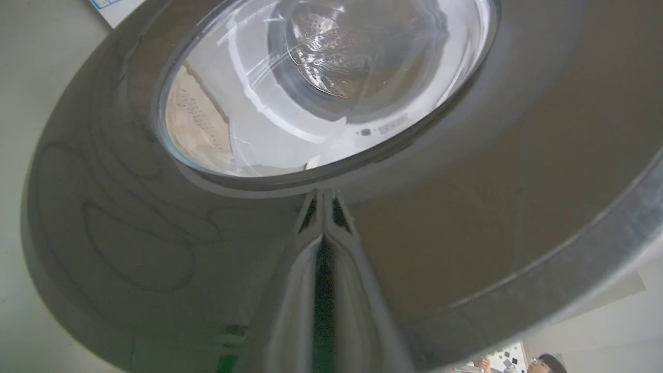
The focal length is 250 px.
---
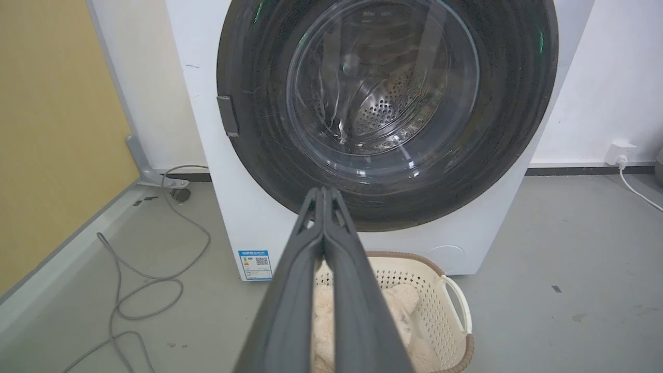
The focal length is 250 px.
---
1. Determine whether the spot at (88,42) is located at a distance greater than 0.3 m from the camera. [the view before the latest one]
yes
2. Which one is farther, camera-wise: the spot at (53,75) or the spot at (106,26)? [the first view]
The spot at (106,26) is further away.
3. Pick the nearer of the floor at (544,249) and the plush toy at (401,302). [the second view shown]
The plush toy is in front.
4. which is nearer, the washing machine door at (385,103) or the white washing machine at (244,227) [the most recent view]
The washing machine door, it seems.
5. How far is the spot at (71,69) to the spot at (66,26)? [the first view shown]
About 0.075 m.
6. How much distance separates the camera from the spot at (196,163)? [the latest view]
The spot at (196,163) sits about 1.091 m away.
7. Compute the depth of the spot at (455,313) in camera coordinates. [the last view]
It's 0.464 m away.
